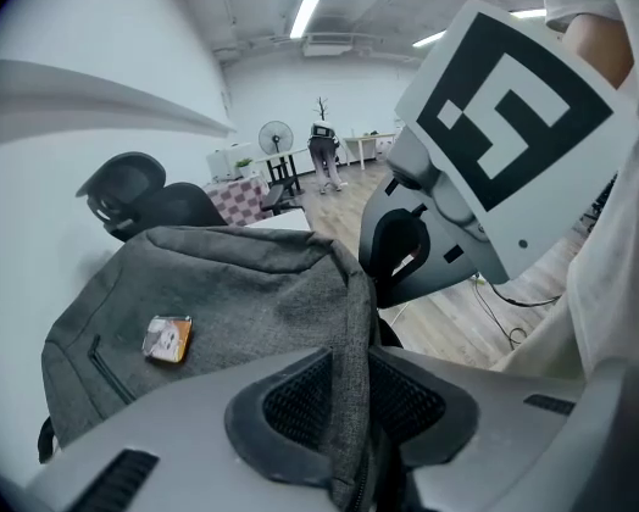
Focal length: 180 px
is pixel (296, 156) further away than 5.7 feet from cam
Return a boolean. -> True
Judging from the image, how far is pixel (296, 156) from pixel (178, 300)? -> approx 14.9 feet
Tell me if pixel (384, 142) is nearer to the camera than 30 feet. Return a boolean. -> True
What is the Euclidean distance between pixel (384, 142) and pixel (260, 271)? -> Around 18.1 feet, point to point.
